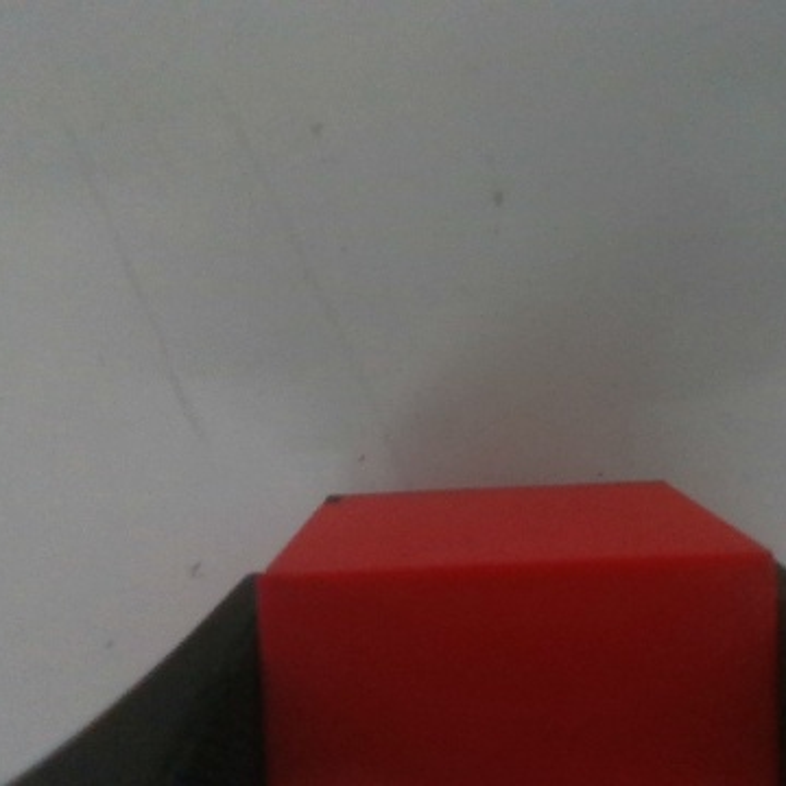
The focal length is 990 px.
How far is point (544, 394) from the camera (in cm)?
16.6
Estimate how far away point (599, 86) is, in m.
0.168
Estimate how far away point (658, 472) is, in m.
0.168
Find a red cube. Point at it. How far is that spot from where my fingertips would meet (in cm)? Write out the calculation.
Where the fingertips would meet: at (512, 650), depth ≈ 11.9 cm
Red cube: at (516, 632), depth ≈ 10.3 cm
Ahead = object depth - fingertip depth = 10.3 - 11.9 = -1.6 cm
Right of the fingertips ≈ 0.0 cm
Down from the fingertips ≈ -0.6 cm
Total distance = √(ahead² + right² + down²) = √((-1.6)² + 0.0² + (-0.6)²) = 1.7 cm
